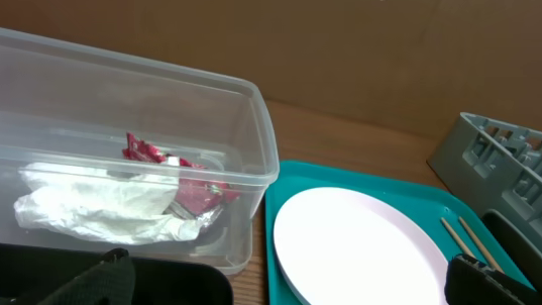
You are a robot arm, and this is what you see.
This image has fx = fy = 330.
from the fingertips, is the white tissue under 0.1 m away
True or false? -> False.
